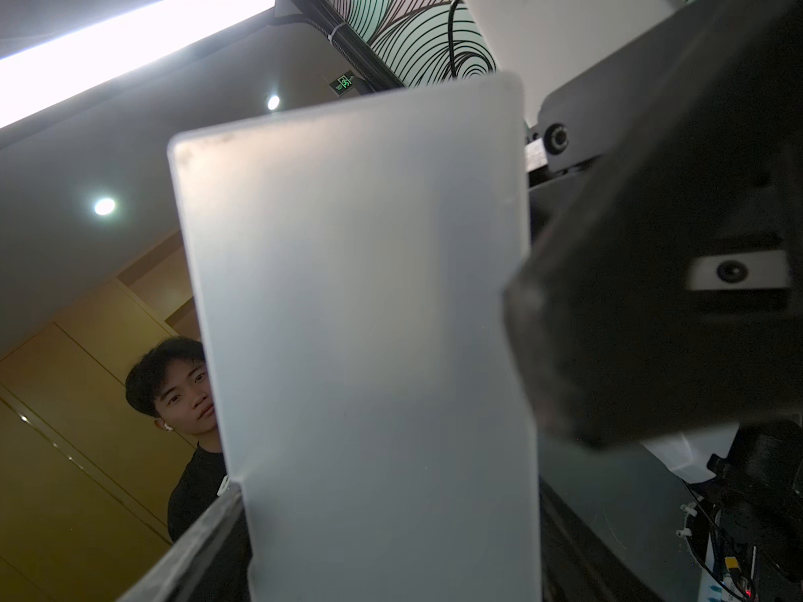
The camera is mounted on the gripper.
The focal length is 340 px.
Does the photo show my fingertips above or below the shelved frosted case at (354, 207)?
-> below
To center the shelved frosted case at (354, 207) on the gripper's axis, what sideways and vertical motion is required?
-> 0.6 cm left, 7.2 cm up
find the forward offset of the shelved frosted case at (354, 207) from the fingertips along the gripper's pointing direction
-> 0.8 cm
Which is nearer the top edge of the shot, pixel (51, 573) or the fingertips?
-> the fingertips
